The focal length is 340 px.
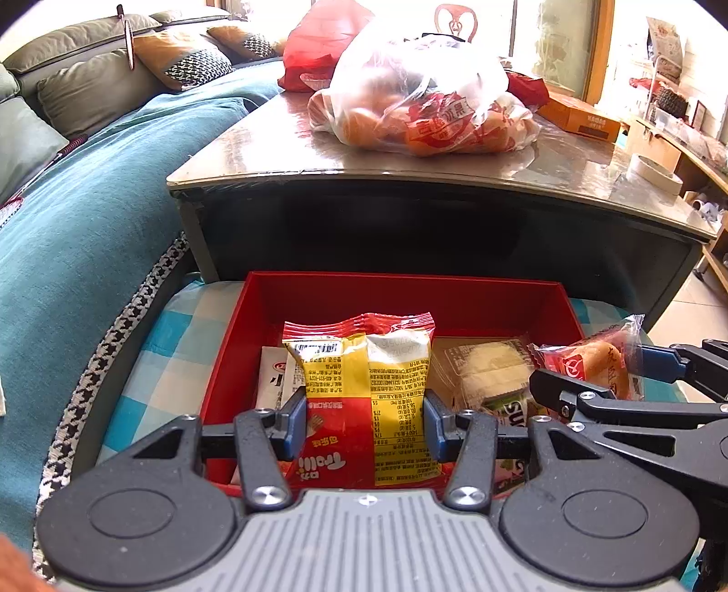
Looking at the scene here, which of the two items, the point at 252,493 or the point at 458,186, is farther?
the point at 458,186

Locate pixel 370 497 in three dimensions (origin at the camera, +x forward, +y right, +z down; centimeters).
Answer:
(6.0, 0.1, 3.5)

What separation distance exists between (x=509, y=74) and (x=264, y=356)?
521 millimetres

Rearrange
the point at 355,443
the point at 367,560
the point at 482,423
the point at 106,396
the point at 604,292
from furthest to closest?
1. the point at 604,292
2. the point at 106,396
3. the point at 355,443
4. the point at 482,423
5. the point at 367,560

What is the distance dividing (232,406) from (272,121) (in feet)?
1.167

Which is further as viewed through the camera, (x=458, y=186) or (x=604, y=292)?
(x=604, y=292)

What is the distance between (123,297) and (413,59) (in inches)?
13.67

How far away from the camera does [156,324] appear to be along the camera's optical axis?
1.049ft

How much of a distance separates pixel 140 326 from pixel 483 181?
35.0 cm

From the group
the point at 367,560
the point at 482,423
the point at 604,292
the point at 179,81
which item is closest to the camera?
the point at 367,560

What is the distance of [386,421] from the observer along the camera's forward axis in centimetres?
13.3

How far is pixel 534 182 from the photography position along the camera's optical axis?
252 millimetres

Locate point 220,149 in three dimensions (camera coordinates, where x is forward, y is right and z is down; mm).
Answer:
(312, -158, -181)

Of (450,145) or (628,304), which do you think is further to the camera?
(628,304)

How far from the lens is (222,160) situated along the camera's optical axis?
0.287 metres

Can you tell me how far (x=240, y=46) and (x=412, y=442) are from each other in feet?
5.483

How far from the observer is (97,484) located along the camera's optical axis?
0.161ft

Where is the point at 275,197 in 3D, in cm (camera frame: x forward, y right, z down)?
(27.5, -7.9, -10.3)

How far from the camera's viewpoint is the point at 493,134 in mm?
264

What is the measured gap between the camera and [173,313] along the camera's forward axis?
33.1 centimetres

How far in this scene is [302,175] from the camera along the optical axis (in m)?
0.254

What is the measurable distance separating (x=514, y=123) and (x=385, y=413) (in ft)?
1.019

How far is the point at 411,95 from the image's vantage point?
9.55 inches
